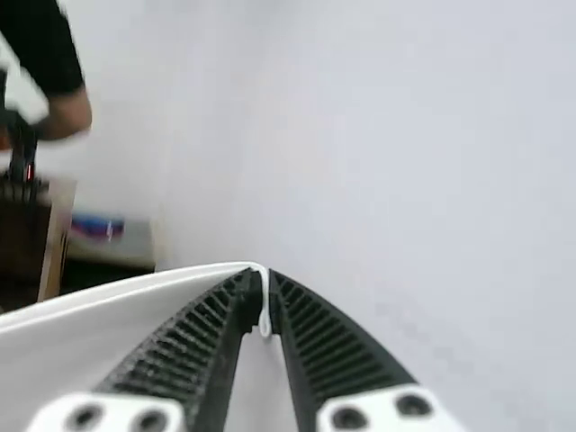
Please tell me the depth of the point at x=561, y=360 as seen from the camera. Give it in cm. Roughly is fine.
36

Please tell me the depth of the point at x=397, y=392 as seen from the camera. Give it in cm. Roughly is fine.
8

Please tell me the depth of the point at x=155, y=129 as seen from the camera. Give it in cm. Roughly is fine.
125

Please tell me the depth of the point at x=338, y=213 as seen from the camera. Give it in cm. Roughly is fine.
62

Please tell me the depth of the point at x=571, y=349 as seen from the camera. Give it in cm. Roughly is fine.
36

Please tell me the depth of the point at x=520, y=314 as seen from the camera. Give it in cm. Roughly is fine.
40

